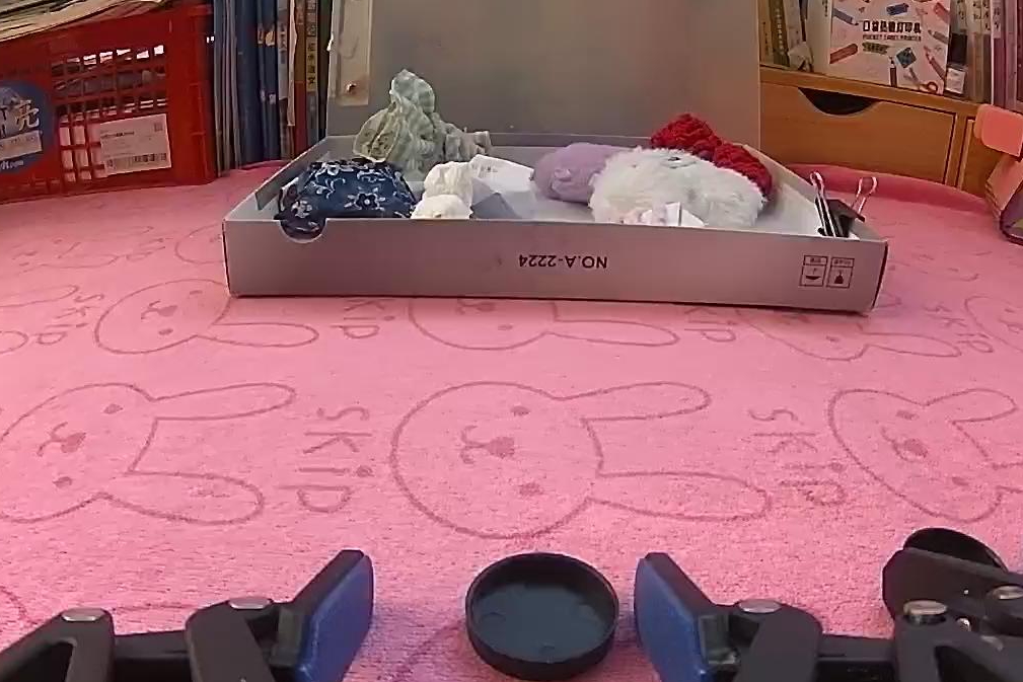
If the left and right halves of the photo were swapped, would the part of the red crate at (41, 111) end up in the left half? No.
Would the NumPy slice img[:, img.shape[1] // 2:] include the part of the red crate at (41, 111)? No.
